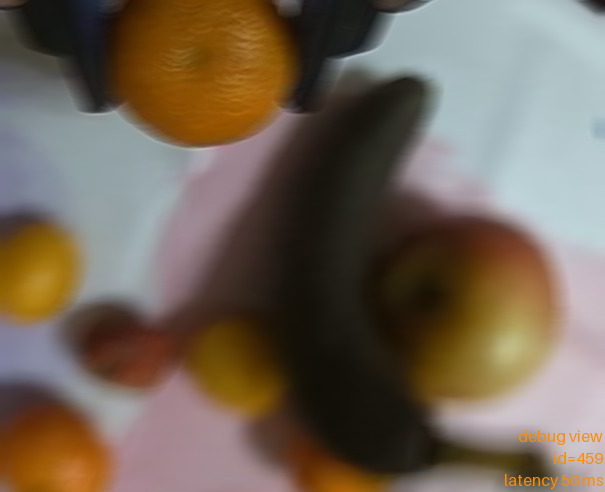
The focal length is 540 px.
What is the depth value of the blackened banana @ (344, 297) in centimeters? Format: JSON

{"result_cm": 14.4}

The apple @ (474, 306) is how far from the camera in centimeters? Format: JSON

{"result_cm": 14.2}

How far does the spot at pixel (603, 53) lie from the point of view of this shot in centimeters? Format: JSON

{"result_cm": 20.6}

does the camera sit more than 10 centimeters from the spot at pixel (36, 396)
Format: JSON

{"result": true}

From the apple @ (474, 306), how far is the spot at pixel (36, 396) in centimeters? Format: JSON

{"result_cm": 15.5}

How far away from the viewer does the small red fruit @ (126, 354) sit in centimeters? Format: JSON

{"result_cm": 15.7}

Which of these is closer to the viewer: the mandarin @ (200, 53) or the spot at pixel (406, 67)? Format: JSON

{"result": "mandarin @ (200, 53)"}

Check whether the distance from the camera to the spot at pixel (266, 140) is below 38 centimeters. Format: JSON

{"result": true}

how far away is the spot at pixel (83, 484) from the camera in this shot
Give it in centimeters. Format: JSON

{"result_cm": 15.1}

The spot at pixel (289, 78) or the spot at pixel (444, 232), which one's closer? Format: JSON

{"result": "spot at pixel (289, 78)"}

